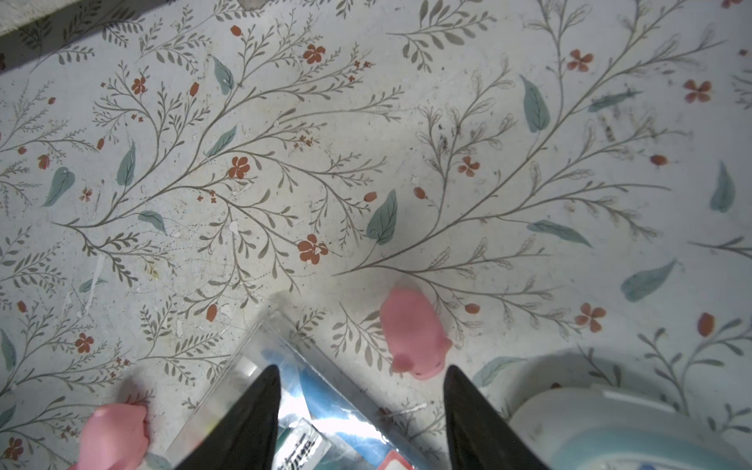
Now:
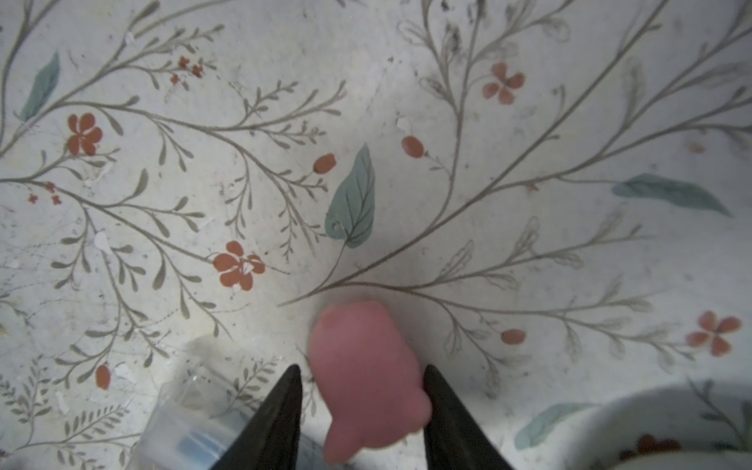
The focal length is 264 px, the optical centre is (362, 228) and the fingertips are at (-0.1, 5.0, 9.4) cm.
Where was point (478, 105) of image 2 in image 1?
[455, 175]
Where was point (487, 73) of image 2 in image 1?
[460, 160]
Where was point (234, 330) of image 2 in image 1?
[302, 288]
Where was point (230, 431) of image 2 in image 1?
[292, 358]
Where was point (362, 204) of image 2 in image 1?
[389, 221]
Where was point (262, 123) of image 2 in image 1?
[339, 172]
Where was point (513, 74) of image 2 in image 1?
[473, 162]
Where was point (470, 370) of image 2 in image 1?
[446, 328]
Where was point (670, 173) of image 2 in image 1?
[557, 221]
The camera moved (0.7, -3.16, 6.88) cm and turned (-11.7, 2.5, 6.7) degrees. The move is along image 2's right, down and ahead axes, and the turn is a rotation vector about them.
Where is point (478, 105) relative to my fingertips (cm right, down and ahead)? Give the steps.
Same point in image 1: (455, 175)
Lens distortion: small
Without the rotation = (455, 175) rotated by (11.7, -2.5, -6.7) degrees = (438, 106)
Parallax in x = 438 − 478 = -40 px
Pixels from centre = 438 − 362 = 76 px
Depth = (focal length × move right − pixels from centre × move ahead) / parallax = (264 × 0.7 − 76 × 6.88) / (-40) = (184.8 − 522.88) / (-40) = -338.08 / (-40) = 8.5 cm
Right of the camera ≈ 3.7 cm
Down from the camera ≈ -3.7 cm
From the fingertips = (right, down, depth) − fingertips = (3.7, -3.7, 8.5) − (-0.1, 5.0, 9.4) = (3.8, -8.7, -0.9) cm
Between the fingers? no
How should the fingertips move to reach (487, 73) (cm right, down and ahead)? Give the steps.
Same point in image 1: (460, 160)
Lens distortion: small
Without the rotation = (460, 160) rotated by (11.7, -2.5, -6.7) degrees = (442, 89)
Parallax in x = 442 − 487 = -45 px
Pixels from centre = 442 − 362 = 80 px
Depth = (focal length × move right − pixels from centre × move ahead) / parallax = (264 × 0.7 − 80 × 6.88) / (-45) = (184.8 − 550.4) / (-45) = -365.6 / (-45) = 8.1 cm
Right of the camera ≈ 3.9 cm
Down from the camera ≈ -4.5 cm
From the fingertips = (right, down, depth) − fingertips = (3.9, -4.5, 8.1) − (-0.1, 5.0, 9.4) = (4.0, -9.5, -1.3) cm
Between the fingers? no
